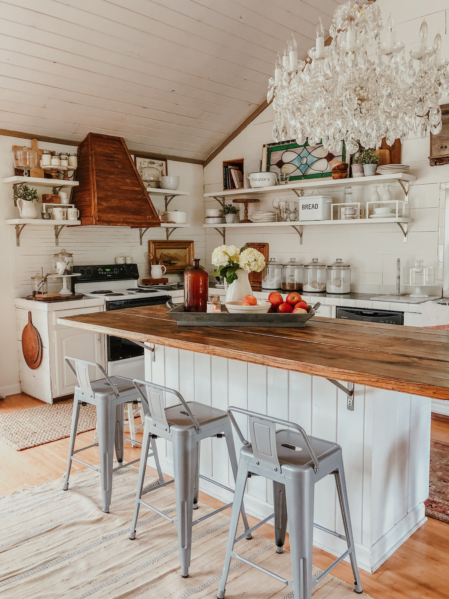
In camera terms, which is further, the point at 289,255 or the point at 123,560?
the point at 289,255

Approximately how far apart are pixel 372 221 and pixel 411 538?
2.60 meters

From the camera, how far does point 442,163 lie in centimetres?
388

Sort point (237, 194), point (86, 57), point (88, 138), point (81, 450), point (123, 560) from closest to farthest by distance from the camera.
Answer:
point (123, 560) → point (81, 450) → point (86, 57) → point (88, 138) → point (237, 194)

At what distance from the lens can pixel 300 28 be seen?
434 centimetres

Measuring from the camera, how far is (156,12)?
359cm

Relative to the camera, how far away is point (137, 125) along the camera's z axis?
485cm

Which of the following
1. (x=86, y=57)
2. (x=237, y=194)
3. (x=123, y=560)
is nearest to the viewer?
(x=123, y=560)

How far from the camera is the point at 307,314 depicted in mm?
2244

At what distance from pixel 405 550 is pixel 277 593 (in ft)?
2.15

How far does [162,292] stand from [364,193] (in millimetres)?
2165

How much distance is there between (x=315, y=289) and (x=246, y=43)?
7.55 feet

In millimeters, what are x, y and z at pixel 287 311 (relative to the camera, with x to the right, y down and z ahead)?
(308, 59, 2346)

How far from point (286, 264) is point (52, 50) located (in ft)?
9.17

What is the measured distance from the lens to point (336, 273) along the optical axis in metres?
4.49

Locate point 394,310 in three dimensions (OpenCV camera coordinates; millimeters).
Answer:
(1344, 84, 3828)

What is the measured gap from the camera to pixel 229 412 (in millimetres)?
1825

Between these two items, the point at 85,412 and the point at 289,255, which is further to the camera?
the point at 289,255

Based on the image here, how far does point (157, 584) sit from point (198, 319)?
45.3 inches

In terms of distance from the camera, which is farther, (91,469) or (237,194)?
(237,194)

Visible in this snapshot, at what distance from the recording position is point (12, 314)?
4.46m

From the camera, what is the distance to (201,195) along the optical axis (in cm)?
598

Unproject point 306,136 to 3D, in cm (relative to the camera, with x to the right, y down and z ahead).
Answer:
(43, -87, 256)
